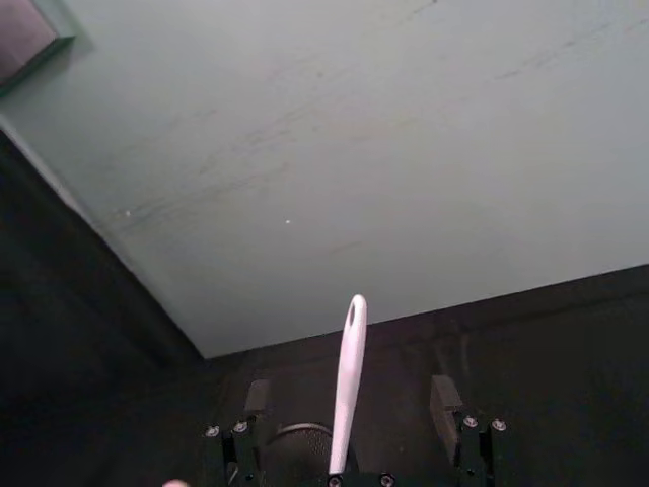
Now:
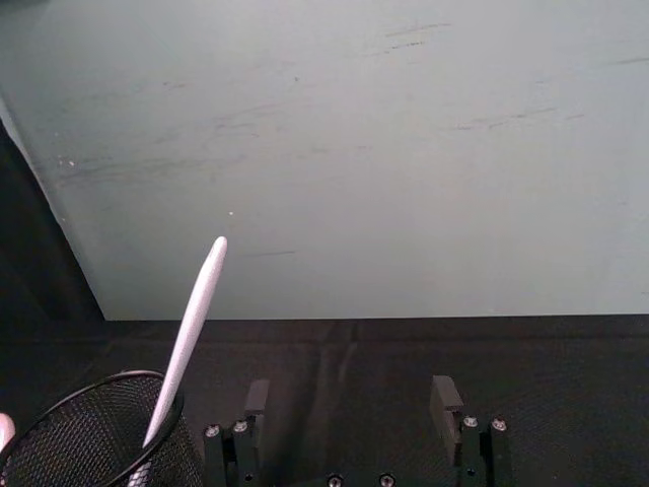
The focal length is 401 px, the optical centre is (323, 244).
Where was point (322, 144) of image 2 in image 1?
[362, 131]
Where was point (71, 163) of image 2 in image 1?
[127, 214]
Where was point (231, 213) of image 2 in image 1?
[288, 221]
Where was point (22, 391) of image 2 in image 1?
[165, 443]
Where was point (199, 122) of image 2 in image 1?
[235, 143]
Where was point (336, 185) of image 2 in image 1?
[385, 168]
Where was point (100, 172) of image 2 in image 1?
[156, 215]
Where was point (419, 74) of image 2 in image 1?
[447, 32]
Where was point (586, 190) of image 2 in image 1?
out of view
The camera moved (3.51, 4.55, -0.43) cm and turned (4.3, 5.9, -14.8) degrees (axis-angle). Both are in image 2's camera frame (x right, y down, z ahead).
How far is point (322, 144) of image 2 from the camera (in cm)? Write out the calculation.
In image 1: (362, 131)
Lens distortion: small
Without the rotation = (362, 131) rotated by (-4.3, -5.9, 14.8) degrees = (344, 171)
Parallax in y = 171 - 144 = 27 px
Pixels from centre = 171 - 244 = -73 px
Depth = (focal length * move down - pixels from centre * move ahead) / parallax = (401 * 4.55 - (-73) * (-0.43)) / 27 = (1824.55 - 31.39) / 27 = 1793.16 / 27 = 66.4 cm
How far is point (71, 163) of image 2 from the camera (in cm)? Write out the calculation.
In image 1: (127, 214)
Lens distortion: small
Without the rotation = (127, 214) rotated by (-4.3, -5.9, 14.8) degrees = (86, 186)
Parallax in y = 186 - 163 = 23 px
Pixels from centre = 186 - 244 = -58 px
Depth = (focal length * move down - pixels from centre * move ahead) / parallax = (401 * 4.55 - (-58) * (-0.43)) / 23 = (1824.55 - 24.94) / 23 = 1799.61 / 23 = 78.2 cm
